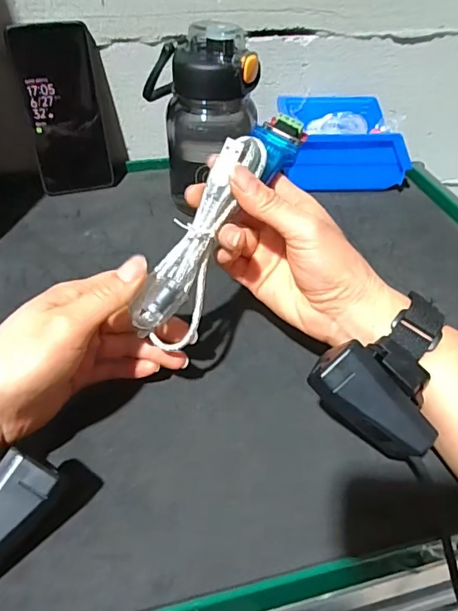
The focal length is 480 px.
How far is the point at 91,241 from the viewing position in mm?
469

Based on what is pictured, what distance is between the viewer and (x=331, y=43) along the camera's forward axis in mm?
536

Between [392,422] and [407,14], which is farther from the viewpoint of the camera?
[407,14]

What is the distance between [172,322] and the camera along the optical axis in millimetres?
319

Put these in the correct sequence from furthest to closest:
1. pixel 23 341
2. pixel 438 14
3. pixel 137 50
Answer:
pixel 438 14 → pixel 137 50 → pixel 23 341

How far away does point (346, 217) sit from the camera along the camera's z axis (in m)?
0.51

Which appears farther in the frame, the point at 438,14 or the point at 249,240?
the point at 438,14

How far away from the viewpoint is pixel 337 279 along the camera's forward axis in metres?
0.29

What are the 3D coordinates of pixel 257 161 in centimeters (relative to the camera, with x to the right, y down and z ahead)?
(1.8, -9.1, 30.2)

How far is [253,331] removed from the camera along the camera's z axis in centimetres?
38.0

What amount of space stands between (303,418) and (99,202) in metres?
0.33

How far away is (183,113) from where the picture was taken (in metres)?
0.44

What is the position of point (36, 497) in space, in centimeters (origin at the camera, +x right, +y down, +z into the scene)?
(-9.4, 9.4, 23.3)

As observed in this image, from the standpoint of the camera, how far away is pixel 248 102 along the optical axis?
44.5 cm

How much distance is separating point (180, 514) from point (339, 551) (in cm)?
9.0

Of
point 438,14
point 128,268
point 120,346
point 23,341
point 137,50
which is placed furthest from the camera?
point 438,14

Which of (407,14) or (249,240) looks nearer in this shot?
(249,240)

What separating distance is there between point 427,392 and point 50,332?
0.21 meters

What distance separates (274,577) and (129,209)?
37.8 cm

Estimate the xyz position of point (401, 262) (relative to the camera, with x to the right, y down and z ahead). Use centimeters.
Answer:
(16.1, -4.0, 44.5)

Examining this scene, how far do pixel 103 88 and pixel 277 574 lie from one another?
0.47 m

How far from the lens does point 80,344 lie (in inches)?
10.15

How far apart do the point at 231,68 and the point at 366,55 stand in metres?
0.24
